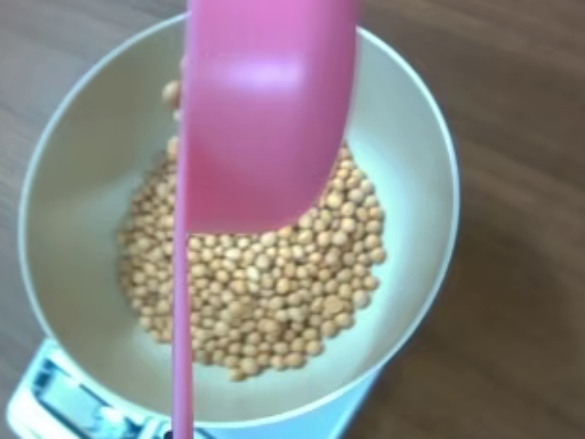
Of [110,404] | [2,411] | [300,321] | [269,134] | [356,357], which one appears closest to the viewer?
[269,134]

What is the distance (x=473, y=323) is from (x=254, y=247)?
11.2 centimetres

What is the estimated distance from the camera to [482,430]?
0.937 ft

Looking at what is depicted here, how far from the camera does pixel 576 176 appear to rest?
0.319m

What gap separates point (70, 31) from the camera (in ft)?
1.296

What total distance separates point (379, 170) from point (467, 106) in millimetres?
89

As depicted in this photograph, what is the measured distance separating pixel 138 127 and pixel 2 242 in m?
0.137

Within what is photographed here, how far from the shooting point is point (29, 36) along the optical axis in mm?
399

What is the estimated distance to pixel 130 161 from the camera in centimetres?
28.7

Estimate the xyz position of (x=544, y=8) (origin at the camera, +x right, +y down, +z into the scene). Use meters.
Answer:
(0.127, -0.108, 0.350)

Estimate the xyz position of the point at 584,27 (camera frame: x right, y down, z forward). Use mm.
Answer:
(144, -96, 344)

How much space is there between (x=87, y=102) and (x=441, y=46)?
0.195 metres

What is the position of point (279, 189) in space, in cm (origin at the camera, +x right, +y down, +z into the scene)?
(-0.3, -0.6, 11.8)

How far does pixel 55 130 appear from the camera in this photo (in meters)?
0.248

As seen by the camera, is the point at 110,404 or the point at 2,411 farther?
the point at 2,411

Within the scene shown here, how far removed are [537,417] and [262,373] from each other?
0.124 m

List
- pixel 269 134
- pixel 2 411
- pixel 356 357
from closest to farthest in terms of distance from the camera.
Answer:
1. pixel 269 134
2. pixel 356 357
3. pixel 2 411

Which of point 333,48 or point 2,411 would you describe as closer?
point 333,48

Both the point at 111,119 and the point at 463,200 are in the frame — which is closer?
the point at 111,119

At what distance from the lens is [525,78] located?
33.9cm

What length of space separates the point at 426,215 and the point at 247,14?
14.9 centimetres

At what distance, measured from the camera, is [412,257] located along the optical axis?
9.80 inches

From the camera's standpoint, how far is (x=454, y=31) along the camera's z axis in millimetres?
354
